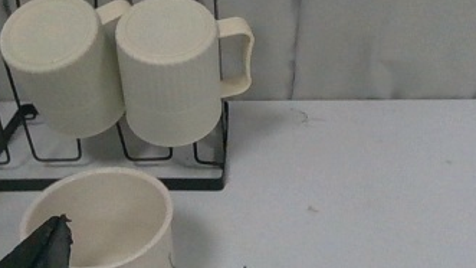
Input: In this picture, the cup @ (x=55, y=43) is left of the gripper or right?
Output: left
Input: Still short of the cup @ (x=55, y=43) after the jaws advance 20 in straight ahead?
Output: Nope.
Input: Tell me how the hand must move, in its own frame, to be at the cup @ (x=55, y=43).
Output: Left: 5.5 in, down: 4.4 in, forward: 12.0 in.
